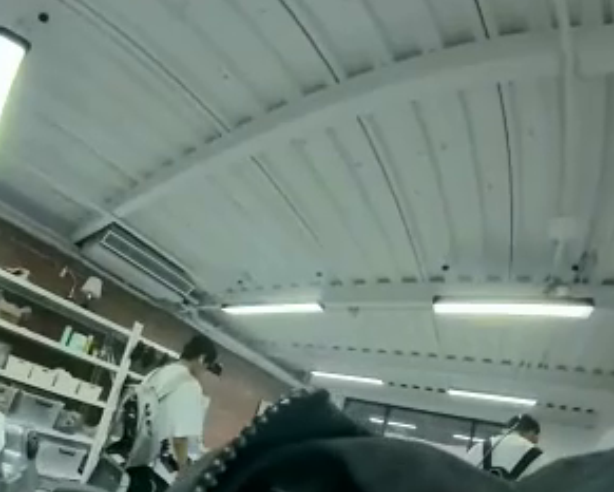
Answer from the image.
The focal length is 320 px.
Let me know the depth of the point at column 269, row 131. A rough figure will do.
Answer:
1.9 m
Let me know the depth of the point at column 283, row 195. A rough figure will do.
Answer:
2.6 m
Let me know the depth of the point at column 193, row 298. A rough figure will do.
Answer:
4.3 m
